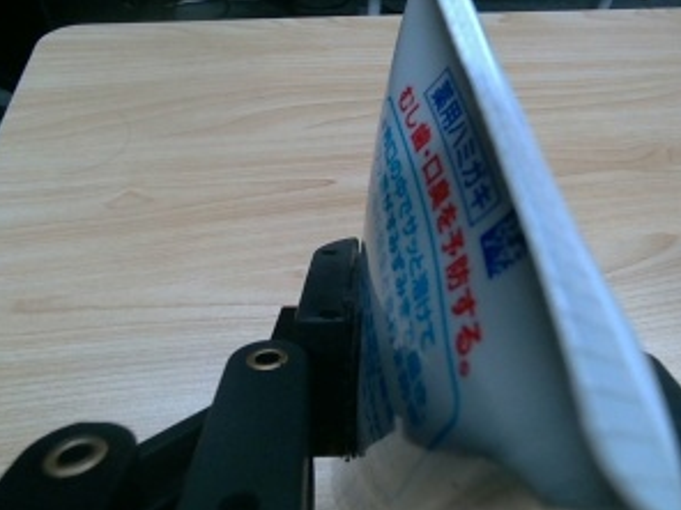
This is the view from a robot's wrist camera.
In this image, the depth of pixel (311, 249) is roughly 235 mm.
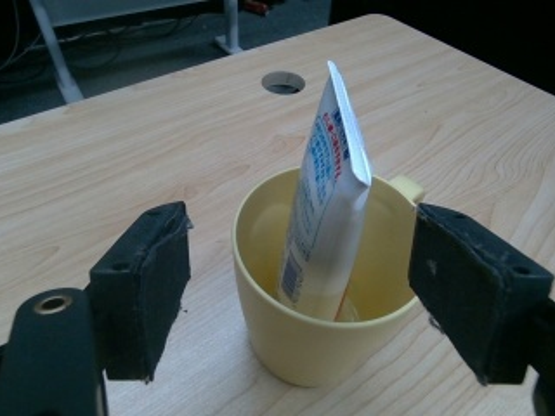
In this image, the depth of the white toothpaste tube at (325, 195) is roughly 123 mm.
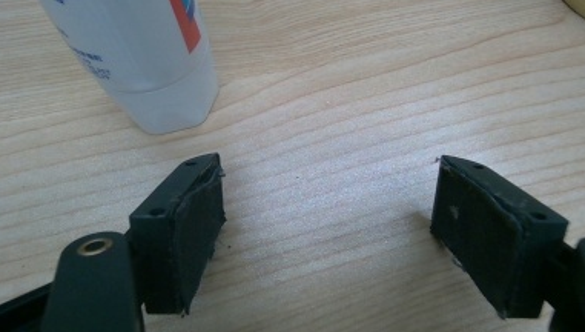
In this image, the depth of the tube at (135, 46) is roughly 85 mm.
